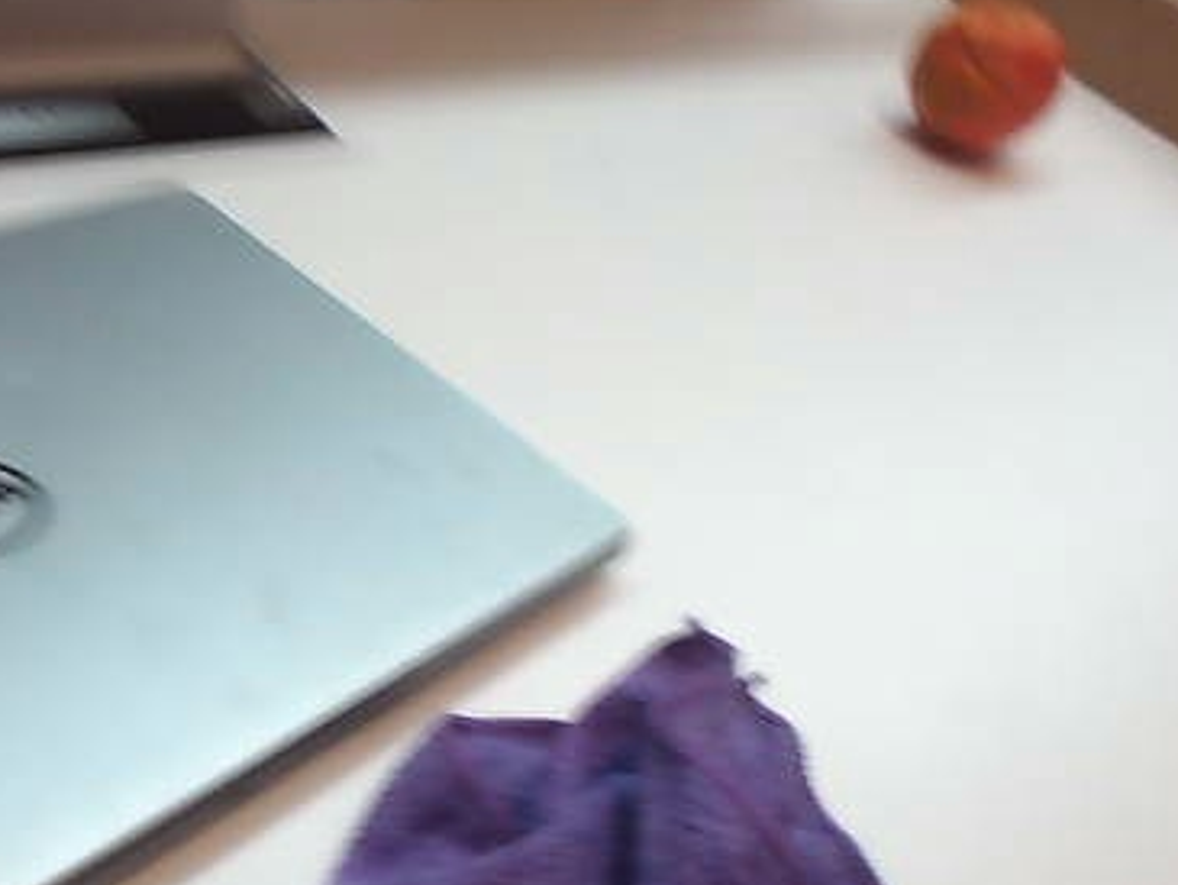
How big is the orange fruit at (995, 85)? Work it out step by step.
True span ≈ 7.0 cm
Opposite edges: (935, 25), (1031, 121)
Span in the image = √((1031 − 935)² + (121 − 25)²) = 136 px
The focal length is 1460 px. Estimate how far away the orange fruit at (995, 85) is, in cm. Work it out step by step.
Depth = focal length × true span ÷ span in the image = 1460 × 7.0 ÷ 136 = 75.1 cm
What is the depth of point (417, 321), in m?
0.558
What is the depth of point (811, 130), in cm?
77.8
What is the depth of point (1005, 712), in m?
0.471
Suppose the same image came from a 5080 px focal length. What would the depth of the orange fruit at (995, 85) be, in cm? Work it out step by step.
Depth = focal length × true span ÷ span in the image = 5080 × 7.0 ÷ 136 = 261.5 cm
